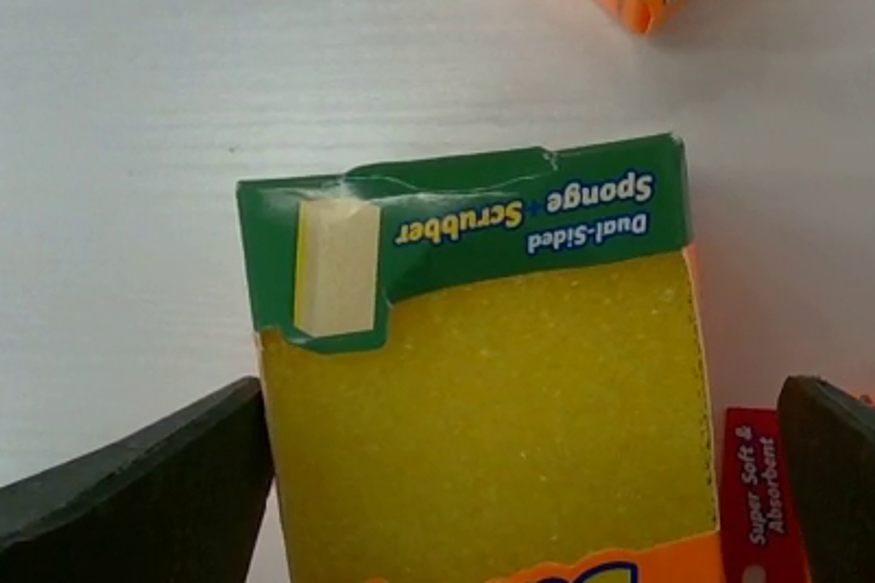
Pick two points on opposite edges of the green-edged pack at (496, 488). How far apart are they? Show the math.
Actual span ~ 6.9 cm
Endpoints: (281, 511), (715, 465)
Span in pixels = sqrt((715 - 281)**2 + (511 - 465)**2) = 436 px
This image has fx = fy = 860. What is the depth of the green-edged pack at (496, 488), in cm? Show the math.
Depth = focal length * actual span / span in pixels = 860 * 6.9 / 436 = 13.6 cm
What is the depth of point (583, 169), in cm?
12.8
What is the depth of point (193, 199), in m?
0.205
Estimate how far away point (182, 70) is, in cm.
20.3
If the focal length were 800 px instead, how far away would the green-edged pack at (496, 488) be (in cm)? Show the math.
Depth = focal length * actual span / span in pixels = 800 * 6.9 / 436 = 12.7 cm
